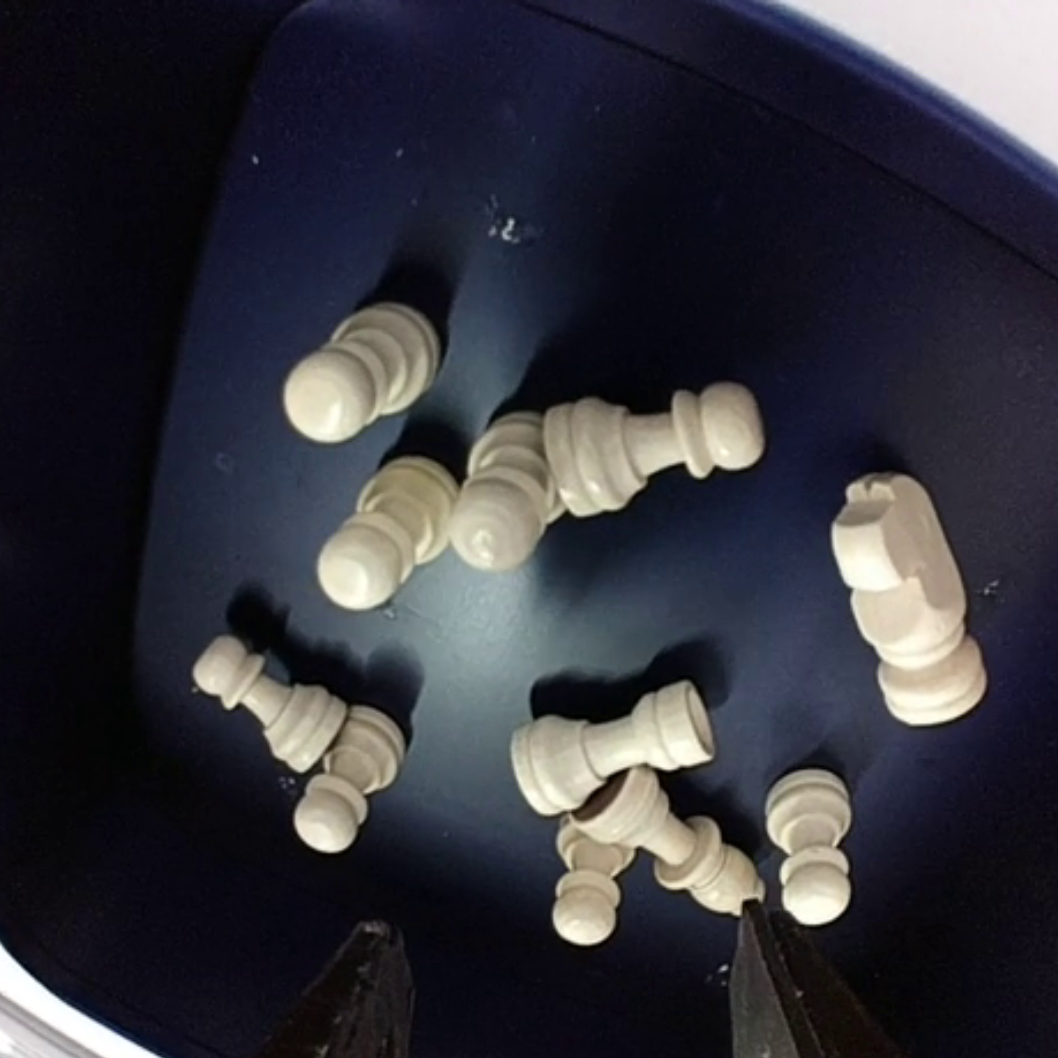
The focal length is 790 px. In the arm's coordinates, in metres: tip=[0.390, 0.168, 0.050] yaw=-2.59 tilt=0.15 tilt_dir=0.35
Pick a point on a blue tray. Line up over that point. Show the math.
Blue tray: at (65, 462)
Spot straight below the gripper: (602, 779)
Error right in the picture: about -0.076 m
Error up in the picture: about 0.058 m
Picture right, in the arm's axes = (cos(yaw), sin(yaw)) = (cos(-2.59), sin(-2.59)) = (-0.852, -0.524)
Picture up, in the arm's axes = (-sin(yaw), cos(yaw)) = (0.524, -0.852)
Move = error right * picture right + error up * picture up = -0.076 * (-0.852, -0.524) + 0.058 * (0.524, -0.852) = (0.095, -0.010) m
Goal = tip + move = (0.390, 0.168) + (0.095, -0.010) = (0.485, 0.158) m
Distance to move = sqrt(0.095^2 + (-0.010)^2) = 0.096 m
Lined up before the move (within 0.02 m)? 0.096 >= 0.02, so no
